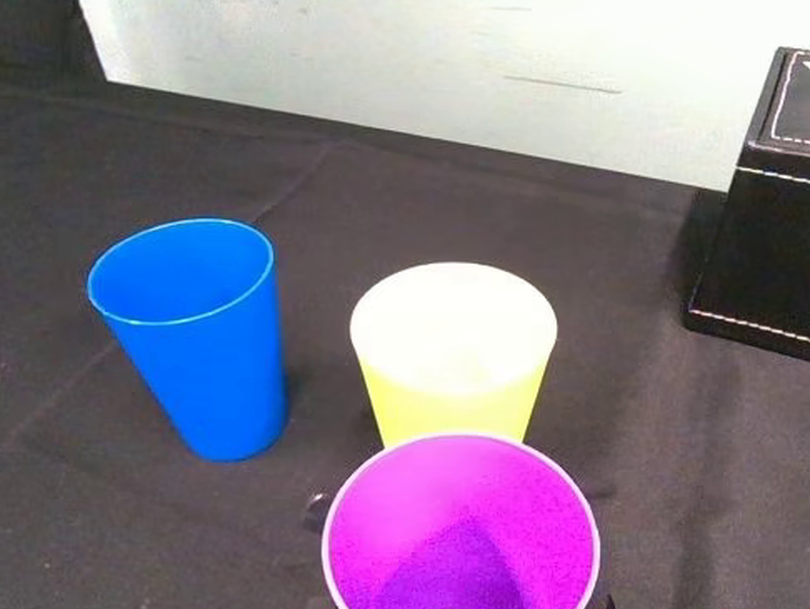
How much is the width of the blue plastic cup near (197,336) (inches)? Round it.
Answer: roughly 2in
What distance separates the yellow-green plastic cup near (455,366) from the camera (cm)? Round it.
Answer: roughly 25cm
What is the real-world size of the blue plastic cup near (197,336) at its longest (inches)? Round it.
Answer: roughly 4in
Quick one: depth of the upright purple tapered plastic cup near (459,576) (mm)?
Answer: roughly 208mm
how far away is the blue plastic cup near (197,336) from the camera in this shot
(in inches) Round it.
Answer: roughly 9in
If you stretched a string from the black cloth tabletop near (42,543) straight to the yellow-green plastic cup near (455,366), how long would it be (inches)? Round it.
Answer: roughly 7in
